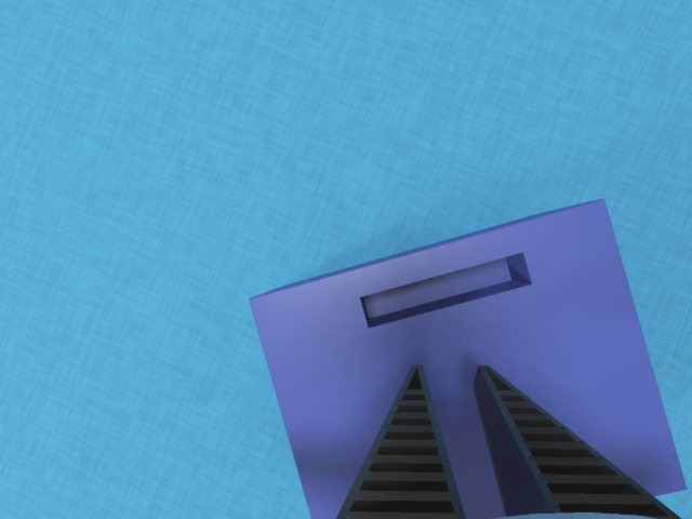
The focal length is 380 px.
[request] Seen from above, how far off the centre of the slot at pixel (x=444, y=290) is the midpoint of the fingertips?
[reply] 2.4cm.
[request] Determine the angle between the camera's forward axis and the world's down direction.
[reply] 5 deg.
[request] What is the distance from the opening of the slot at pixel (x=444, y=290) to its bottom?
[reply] 2.1cm.
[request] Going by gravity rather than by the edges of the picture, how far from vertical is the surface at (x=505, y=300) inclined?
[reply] 90 deg.
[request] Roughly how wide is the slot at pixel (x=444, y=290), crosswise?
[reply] 1.2cm.
